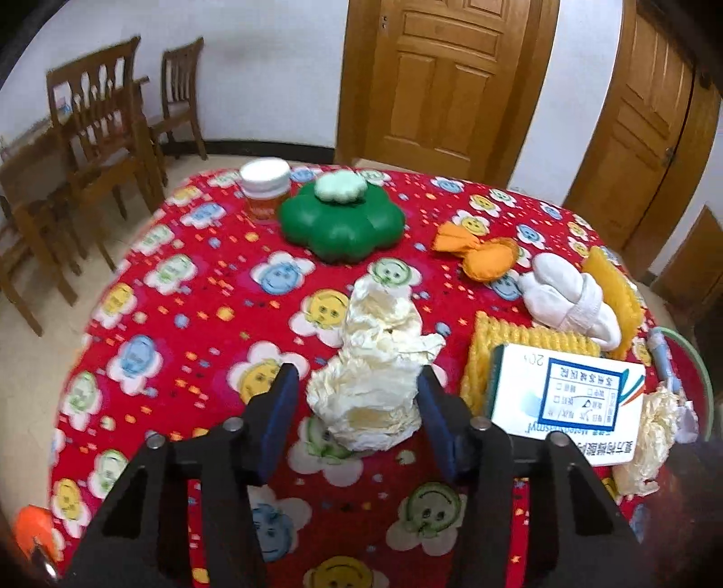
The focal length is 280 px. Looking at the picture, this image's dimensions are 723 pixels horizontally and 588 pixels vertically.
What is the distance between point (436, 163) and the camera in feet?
4.926

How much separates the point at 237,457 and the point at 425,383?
70 millimetres

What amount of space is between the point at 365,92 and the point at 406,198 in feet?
4.775

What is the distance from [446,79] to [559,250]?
4.762ft

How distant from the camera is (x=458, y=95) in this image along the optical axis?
115.1 centimetres

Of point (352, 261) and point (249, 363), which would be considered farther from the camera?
point (352, 261)

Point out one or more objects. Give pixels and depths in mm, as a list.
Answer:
- doors [448, 77]: 1091 mm
- crumpled cream paper wad [375, 367]: 101 mm
- green flower-shaped box [341, 224]: 183 mm

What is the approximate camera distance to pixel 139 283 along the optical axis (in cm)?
15.8

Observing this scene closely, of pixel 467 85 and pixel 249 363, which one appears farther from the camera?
pixel 467 85

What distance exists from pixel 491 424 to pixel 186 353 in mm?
150

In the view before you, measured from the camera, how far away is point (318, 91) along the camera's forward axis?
117.7 centimetres

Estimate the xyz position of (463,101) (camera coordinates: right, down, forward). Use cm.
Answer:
(57.6, -108.3, 116.7)

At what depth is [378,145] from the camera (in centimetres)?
152.7

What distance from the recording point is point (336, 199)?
188mm

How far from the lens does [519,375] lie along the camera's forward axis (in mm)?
93

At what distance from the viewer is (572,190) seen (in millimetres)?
1121

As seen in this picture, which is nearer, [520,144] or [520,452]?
[520,452]

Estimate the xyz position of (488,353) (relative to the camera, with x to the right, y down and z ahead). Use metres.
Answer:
(0.063, 0.026, 0.122)
